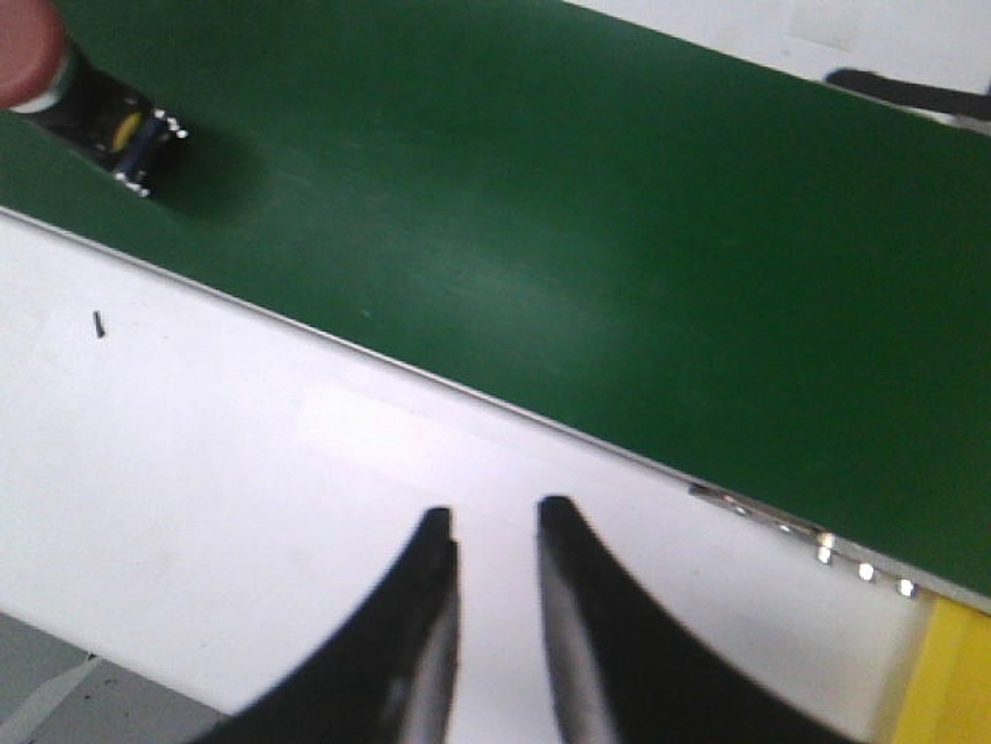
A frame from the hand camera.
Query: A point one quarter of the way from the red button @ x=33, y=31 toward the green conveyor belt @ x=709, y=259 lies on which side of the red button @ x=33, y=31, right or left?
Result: Right.
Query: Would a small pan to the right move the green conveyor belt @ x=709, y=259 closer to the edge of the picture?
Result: No.
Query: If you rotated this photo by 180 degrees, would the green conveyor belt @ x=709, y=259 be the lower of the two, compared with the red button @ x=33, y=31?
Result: No.
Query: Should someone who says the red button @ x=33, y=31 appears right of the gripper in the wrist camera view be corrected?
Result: Yes.
